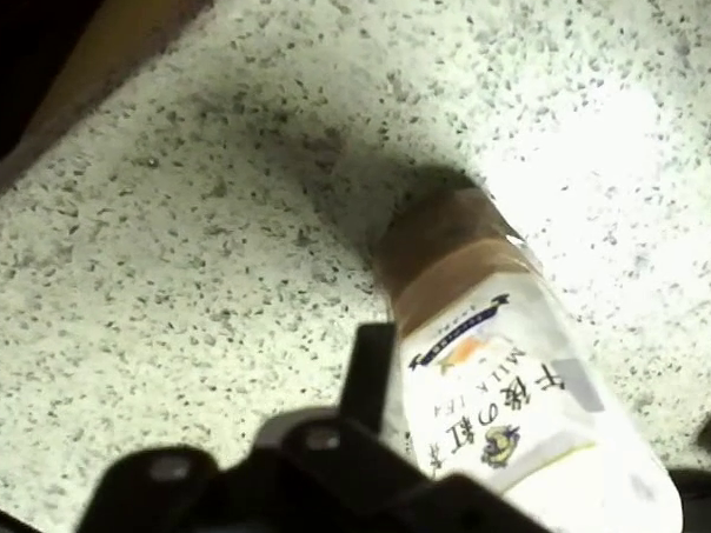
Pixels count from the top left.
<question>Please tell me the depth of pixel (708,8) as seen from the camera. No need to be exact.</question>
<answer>324 millimetres</answer>
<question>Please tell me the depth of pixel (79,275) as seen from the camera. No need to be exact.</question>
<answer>355 millimetres</answer>
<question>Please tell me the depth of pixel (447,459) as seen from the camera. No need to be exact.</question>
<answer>238 millimetres</answer>
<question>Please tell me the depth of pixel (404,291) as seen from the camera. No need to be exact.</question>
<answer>311 millimetres</answer>
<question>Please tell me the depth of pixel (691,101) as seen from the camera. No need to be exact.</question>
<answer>343 millimetres</answer>
